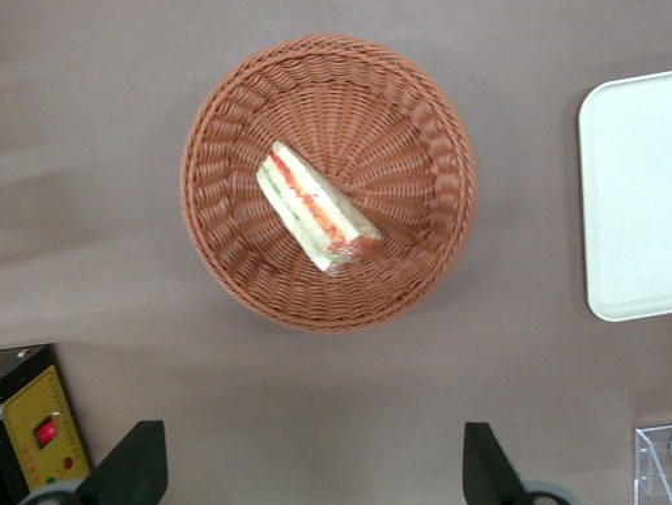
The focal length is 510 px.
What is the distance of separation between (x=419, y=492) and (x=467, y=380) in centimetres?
17.6

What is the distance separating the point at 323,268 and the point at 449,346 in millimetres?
234

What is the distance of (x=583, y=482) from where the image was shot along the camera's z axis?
2.105 ft

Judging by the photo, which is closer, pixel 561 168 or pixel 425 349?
pixel 561 168

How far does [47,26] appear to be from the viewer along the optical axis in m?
0.536

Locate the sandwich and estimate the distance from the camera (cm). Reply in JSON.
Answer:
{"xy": [317, 209], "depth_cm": 46.7}

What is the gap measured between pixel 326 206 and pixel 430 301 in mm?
200

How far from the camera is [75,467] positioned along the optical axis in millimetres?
621

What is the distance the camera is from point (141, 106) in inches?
21.68

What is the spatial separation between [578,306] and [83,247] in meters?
0.581

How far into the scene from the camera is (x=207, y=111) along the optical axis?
49.6cm

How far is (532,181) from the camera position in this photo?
0.549 meters

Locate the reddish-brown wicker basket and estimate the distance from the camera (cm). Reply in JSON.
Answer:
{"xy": [235, 117], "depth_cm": 51.8}

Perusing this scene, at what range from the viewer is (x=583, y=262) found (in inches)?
22.37

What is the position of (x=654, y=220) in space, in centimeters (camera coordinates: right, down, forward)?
(35.5, -3.6, 55.0)

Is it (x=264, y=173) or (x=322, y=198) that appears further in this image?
(x=264, y=173)

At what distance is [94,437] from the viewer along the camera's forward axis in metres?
0.659

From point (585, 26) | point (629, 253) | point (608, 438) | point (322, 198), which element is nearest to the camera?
point (322, 198)

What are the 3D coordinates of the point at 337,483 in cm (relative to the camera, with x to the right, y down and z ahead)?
(0.3, 30.5, 66.0)
